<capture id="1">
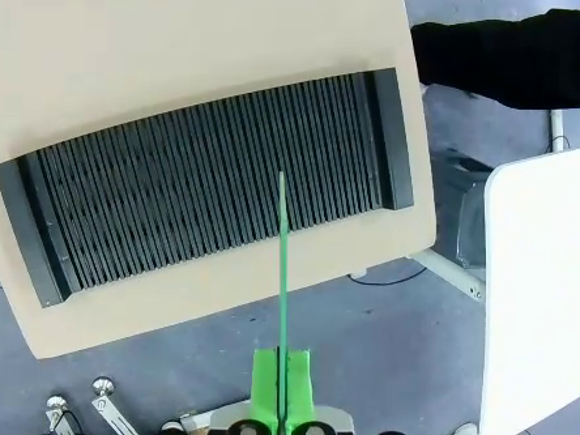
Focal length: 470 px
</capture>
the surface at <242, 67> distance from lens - 540 mm
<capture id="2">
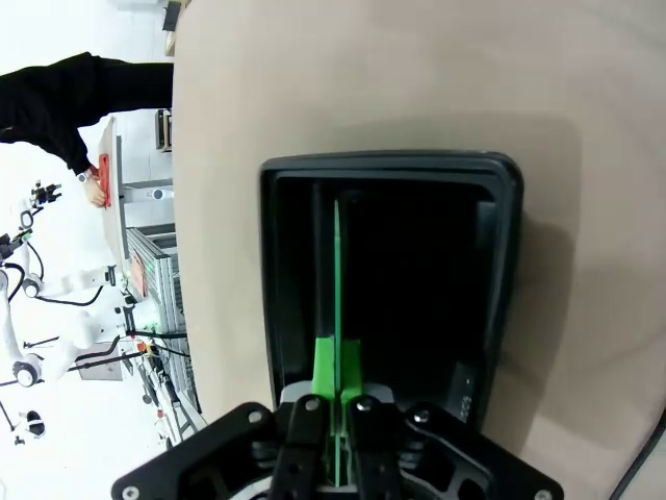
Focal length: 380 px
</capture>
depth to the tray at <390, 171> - 123 mm
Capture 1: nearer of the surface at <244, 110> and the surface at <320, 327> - the surface at <244, 110>
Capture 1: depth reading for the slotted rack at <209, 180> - 540 mm
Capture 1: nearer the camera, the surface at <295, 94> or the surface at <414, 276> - the surface at <295, 94>
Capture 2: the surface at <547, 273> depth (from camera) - 112 mm
